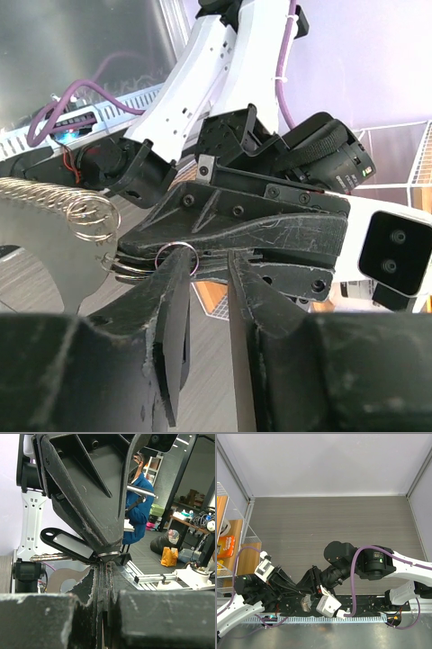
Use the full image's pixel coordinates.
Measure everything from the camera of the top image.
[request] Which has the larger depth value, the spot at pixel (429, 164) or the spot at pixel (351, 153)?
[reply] The spot at pixel (429, 164).
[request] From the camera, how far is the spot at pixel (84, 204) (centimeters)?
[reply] Approximately 15.4 cm.
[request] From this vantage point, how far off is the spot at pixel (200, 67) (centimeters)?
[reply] Approximately 43.9 cm.
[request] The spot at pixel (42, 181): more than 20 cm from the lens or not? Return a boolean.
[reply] True
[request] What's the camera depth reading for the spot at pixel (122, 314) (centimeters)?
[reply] Approximately 8.0 cm.
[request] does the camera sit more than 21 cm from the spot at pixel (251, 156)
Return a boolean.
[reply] True
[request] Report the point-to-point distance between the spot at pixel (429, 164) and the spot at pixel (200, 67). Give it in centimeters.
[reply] Approximately 30.1 cm.
